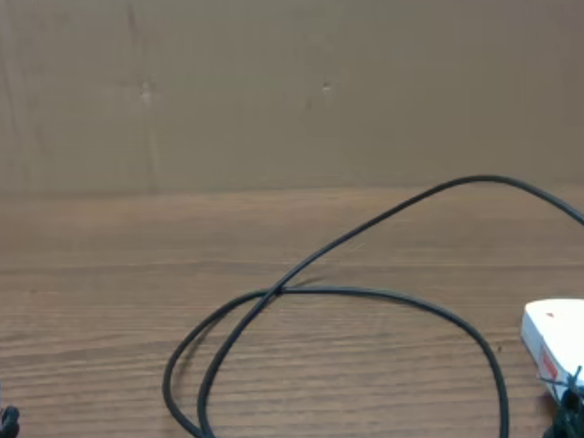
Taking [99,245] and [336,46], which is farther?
[336,46]

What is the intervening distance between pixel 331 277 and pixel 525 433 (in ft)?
0.64

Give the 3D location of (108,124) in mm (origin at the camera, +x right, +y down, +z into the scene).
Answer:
(-203, -105, 622)

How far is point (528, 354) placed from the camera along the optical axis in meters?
0.38

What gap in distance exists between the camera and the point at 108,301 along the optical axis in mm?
456

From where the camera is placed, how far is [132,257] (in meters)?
0.52

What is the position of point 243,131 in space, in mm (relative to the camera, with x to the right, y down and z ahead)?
(-53, -96, 619)

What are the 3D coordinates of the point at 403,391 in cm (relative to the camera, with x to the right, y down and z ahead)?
(6.9, 10.6, 35.5)

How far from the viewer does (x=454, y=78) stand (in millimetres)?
584

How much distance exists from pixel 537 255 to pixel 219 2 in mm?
381

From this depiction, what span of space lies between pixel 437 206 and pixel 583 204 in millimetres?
142

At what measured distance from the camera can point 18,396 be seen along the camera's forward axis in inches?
14.30

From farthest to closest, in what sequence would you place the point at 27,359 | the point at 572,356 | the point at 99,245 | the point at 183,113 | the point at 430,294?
the point at 183,113 > the point at 99,245 > the point at 430,294 > the point at 27,359 > the point at 572,356

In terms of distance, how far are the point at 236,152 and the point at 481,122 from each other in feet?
0.86

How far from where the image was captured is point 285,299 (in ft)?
1.47

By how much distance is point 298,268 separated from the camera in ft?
1.56

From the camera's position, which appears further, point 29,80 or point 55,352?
point 29,80

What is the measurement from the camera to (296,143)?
0.62m

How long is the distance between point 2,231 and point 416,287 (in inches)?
16.32

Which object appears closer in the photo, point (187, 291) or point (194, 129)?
point (187, 291)

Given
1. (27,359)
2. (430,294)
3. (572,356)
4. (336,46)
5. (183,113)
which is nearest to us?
(572,356)

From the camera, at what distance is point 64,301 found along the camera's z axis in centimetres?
45.8

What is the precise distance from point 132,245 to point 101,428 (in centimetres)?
22.6
